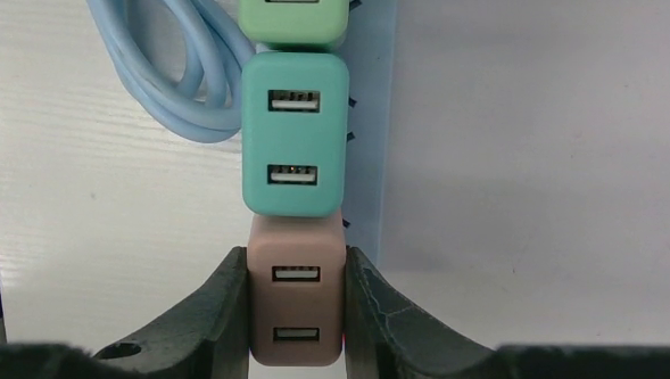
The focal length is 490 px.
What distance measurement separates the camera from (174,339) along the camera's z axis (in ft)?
0.25

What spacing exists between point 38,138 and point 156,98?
0.08 metres

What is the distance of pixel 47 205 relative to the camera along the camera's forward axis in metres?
0.21

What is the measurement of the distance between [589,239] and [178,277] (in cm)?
17.7

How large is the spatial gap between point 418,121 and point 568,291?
98 millimetres

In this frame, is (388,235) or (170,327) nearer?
(170,327)

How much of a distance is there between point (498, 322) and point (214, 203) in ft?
0.44

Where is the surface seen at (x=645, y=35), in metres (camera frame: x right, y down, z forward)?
(0.111, -0.055, 0.183)

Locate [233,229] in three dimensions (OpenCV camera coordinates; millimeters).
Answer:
(-44, 17, 212)

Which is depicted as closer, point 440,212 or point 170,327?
point 170,327

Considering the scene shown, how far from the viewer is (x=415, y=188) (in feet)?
0.67

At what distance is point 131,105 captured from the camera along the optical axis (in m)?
0.20

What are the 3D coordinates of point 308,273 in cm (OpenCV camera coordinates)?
(-0.7, 2.2, 12.6)

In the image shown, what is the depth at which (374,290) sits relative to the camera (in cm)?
10.5

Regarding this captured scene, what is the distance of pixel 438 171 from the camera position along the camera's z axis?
0.20 metres

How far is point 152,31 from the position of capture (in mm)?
189

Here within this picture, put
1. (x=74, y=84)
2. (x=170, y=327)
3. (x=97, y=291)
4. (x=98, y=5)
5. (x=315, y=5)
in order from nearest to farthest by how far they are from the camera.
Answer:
(x=170, y=327) → (x=315, y=5) → (x=98, y=5) → (x=74, y=84) → (x=97, y=291)

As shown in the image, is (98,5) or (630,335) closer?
(98,5)

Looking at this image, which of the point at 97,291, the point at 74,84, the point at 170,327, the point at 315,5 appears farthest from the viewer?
the point at 97,291

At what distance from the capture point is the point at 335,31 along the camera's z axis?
111mm

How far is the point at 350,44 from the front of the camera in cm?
18.2

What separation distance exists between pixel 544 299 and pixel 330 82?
152mm

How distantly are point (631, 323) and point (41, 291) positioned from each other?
26.8 cm
